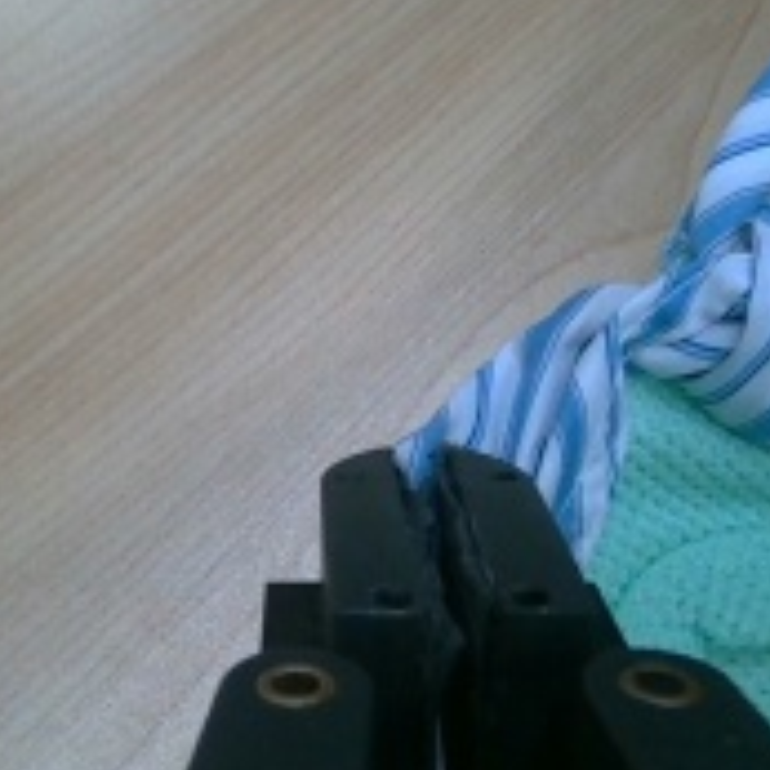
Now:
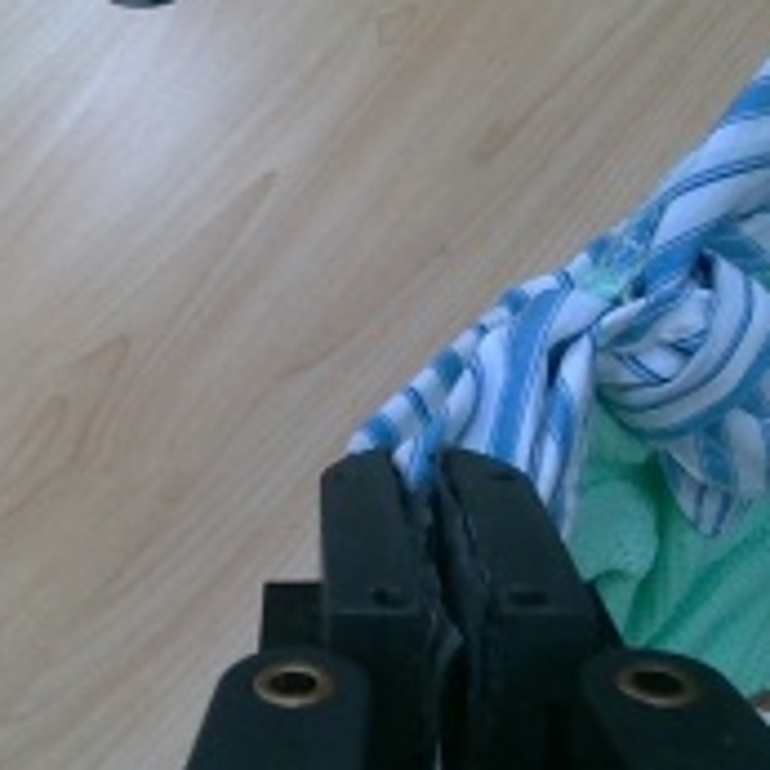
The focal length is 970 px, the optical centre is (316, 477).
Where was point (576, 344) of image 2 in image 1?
moved
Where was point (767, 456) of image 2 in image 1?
moved
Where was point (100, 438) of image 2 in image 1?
out of view
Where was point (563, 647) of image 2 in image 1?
on the gripper
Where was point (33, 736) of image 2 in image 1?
out of view
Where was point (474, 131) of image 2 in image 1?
out of view
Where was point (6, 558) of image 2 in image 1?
out of view
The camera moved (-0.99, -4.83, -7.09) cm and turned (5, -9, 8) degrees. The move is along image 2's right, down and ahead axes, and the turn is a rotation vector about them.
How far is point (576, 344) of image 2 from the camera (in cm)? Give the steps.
Match in image 1: it moved, so can't triangulate
Depth by eye ~ 10.0 cm
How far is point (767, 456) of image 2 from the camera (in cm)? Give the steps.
Match in image 1: it moved, so can't triangulate
Depth by eye ~ 12.5 cm
